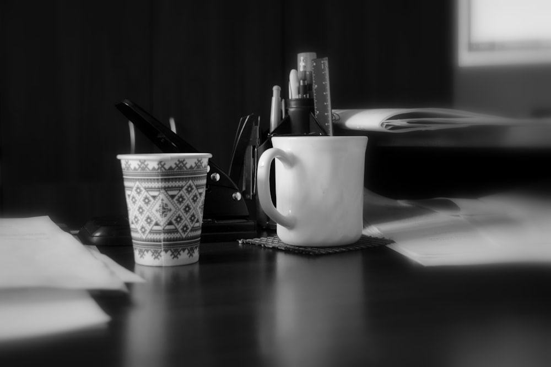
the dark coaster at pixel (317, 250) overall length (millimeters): 135
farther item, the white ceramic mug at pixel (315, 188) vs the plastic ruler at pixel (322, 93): plastic ruler
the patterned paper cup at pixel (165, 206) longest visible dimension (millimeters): 89
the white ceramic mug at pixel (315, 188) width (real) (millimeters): 90
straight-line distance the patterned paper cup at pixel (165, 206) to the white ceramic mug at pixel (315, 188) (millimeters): 136
